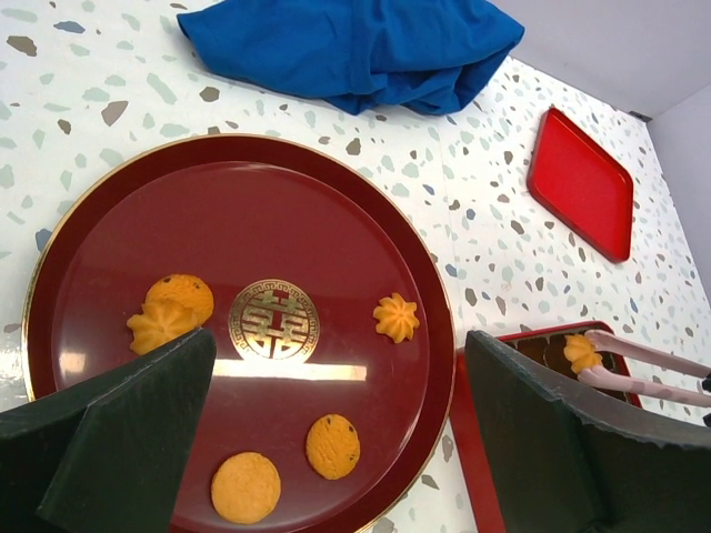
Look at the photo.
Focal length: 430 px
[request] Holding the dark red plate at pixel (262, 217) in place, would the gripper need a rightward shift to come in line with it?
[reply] No
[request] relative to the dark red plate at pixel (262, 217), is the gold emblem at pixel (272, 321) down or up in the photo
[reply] Down
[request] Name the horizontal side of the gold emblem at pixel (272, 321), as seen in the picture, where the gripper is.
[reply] Right
